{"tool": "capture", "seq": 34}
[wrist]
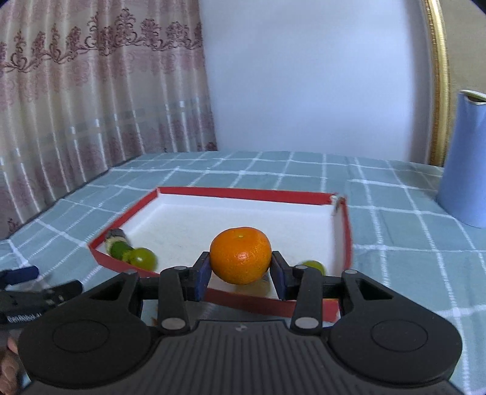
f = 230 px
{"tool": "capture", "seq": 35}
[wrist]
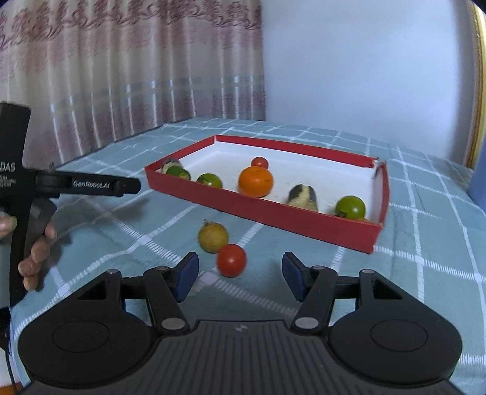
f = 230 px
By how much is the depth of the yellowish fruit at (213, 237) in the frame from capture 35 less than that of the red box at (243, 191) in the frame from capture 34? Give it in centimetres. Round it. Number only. 16
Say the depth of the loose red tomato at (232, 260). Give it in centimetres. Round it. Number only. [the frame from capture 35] 18
